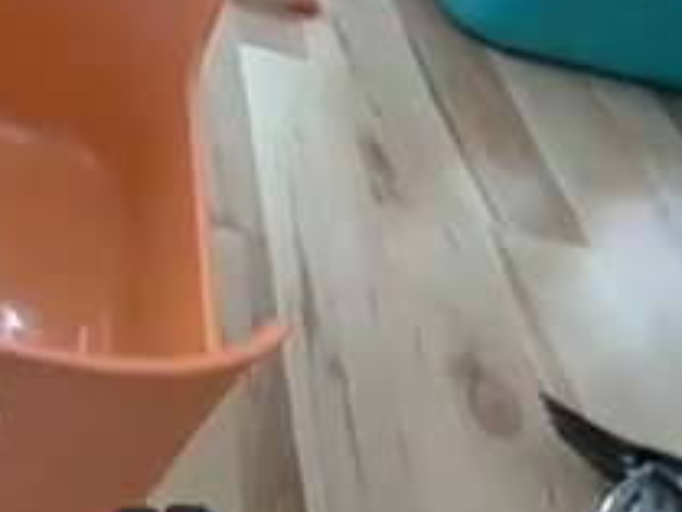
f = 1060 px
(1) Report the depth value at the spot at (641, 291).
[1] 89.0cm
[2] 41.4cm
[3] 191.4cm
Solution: 2
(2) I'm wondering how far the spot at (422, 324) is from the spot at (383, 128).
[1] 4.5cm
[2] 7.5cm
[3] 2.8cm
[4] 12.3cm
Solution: 4
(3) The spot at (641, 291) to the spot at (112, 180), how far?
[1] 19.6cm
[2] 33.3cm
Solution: 1
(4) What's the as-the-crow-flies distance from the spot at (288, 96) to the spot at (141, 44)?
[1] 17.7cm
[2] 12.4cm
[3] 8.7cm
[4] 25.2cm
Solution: 2
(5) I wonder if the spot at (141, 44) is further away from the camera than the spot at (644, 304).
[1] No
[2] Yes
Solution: 1
